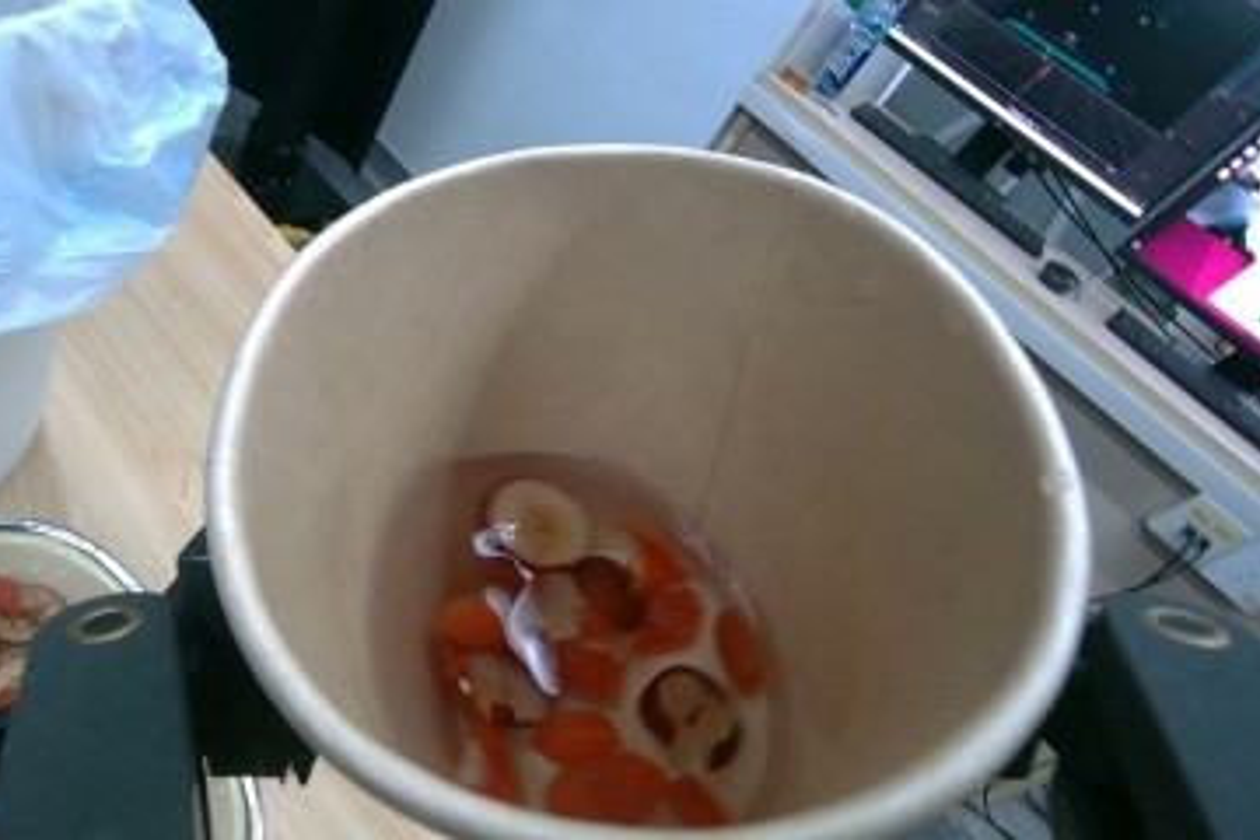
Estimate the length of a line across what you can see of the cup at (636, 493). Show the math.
Real span ≈ 8.0 cm
Edge pixels: (208, 493), (1083, 493)
Apparent span = 1083 - 208 = 875 px
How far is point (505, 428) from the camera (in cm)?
14.5
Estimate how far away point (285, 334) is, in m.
0.082
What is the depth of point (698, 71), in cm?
135.5
